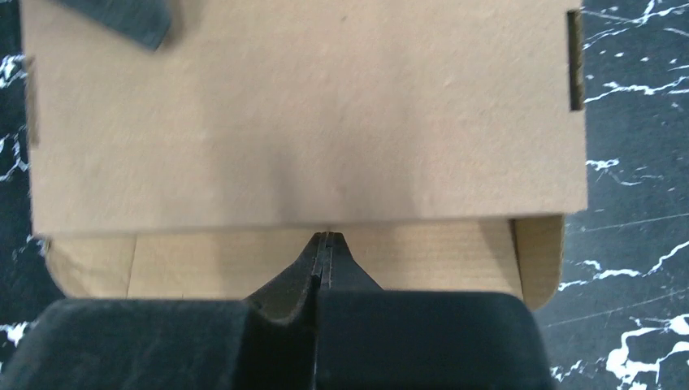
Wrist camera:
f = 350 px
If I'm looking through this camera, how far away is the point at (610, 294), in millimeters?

Roughly 156 mm.

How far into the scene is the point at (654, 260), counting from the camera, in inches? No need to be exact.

Roughly 6 in.

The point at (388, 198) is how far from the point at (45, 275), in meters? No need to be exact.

Roughly 0.18 m.

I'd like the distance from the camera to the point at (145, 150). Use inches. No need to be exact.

Roughly 5 in.

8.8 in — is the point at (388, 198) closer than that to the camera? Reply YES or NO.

YES.

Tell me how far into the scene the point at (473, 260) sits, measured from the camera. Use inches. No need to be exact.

Roughly 6 in.

